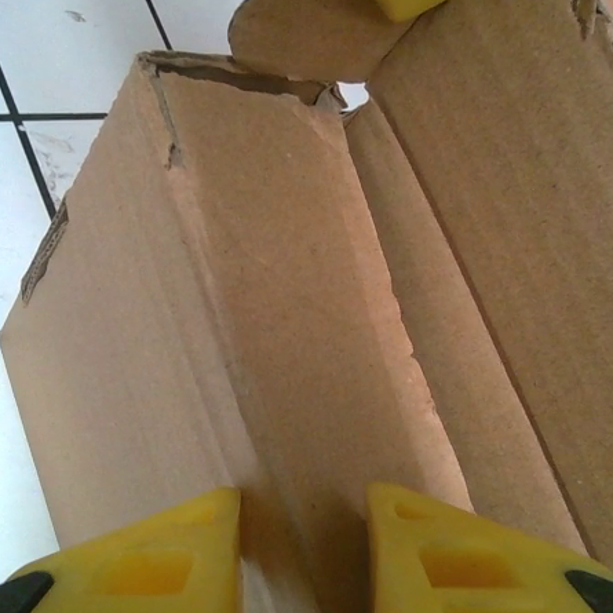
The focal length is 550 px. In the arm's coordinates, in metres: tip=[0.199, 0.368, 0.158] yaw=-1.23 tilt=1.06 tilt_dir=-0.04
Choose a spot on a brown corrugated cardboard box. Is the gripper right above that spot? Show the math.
Brown corrugated cardboard box: pixel (267, 296)
Where the gripper would land: (305, 516)
Offset right in the image: about -0.016 m
Offset up in the image: about 0.032 m
Image right, in the arm's axes = (cos(yaw), sin(yaw)) = (cos(-1.23), sin(-1.23)) = (0.334, -0.942)
Image up, in the arm's axes = (-sin(yaw), cos(yaw)) = (0.942, 0.334)
Move = offset right * image right + offset up * image up = -0.016 * (0.334, -0.942) + 0.032 * (0.942, 0.334) = (0.025, 0.026) m
Target = tip + move = (0.199, 0.368) + (0.025, 0.026) = (0.224, 0.394) m
Distance to move = sqrt(0.025^2 + 0.026^2) = 0.036 m
Lined up (within 0.02 m)? 0.036 >= 0.02, so no
